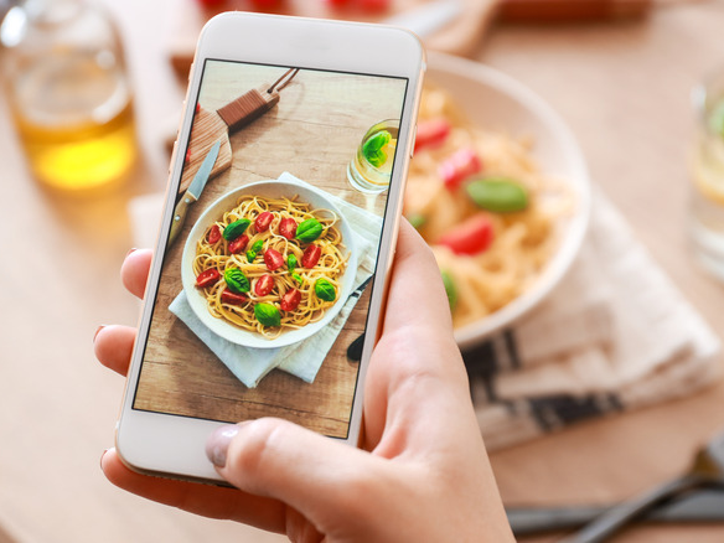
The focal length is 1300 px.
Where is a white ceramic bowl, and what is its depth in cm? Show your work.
Location: (547, 150)
Edges: (497, 71), (547, 294)
Size in pixels = √((547 − 497)² + (294 − 71)²) = 229 px
True size ≈ 16.1 cm
Distance = focal length × true size / size in pixels = 1300 × 16.1 / 229 = 91.4 cm
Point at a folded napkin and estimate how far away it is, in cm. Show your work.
Location: (593, 342)
Edges: (479, 417), (675, 290)
Size in pixels = √((675 − 479)² + (417 − 290)²) = 234 px
True size ≈ 14.6 cm
Distance = focal length × true size / size in pixels = 1300 × 14.6 / 234 = 81.1 cm
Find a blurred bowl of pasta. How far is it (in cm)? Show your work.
Location: (494, 194)
Edges: (474, 62), (511, 325)
Size in pixels = √((511 − 474)² + (325 − 62)²) = 266 px
True size ≈ 17.9 cm
Distance = focal length × true size / size in pixels = 1300 × 17.9 / 266 = 87.5 cm
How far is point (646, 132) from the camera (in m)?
0.95
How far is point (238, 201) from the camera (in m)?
0.66
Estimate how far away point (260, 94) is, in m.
0.67
